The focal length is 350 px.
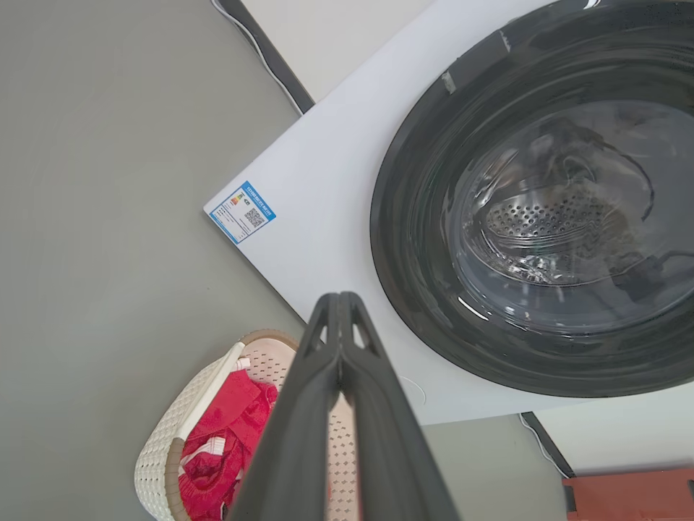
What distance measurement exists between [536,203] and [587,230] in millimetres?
70

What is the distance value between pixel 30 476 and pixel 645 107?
68.6 centimetres

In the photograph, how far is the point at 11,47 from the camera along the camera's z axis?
0.465 m

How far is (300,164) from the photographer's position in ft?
1.577

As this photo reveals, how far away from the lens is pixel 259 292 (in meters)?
0.631

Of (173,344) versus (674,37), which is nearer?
(674,37)

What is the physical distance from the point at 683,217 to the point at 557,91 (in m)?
0.203

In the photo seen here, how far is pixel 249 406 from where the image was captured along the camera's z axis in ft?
1.542

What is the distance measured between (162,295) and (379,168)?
1.131 ft

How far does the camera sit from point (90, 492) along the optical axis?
13.51 inches

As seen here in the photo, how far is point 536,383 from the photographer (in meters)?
0.529

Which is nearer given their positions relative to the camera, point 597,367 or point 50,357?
point 50,357

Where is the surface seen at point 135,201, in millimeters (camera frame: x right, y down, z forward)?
(-313, -87, 519)

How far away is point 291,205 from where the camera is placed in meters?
0.520

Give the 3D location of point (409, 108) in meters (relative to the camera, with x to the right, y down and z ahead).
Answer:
(0.070, -0.170, 0.401)

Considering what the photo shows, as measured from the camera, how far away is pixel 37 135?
1.465 feet

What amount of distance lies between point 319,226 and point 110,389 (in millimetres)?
334

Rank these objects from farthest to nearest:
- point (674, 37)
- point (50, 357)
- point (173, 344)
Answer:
point (173, 344) > point (50, 357) > point (674, 37)

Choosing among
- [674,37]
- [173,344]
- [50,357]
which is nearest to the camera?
[674,37]

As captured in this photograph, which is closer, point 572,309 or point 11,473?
point 11,473

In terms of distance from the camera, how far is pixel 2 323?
34.4 cm

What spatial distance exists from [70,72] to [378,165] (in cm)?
49.0

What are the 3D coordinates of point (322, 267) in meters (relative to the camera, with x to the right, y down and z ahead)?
(-0.040, 0.012, 0.565)
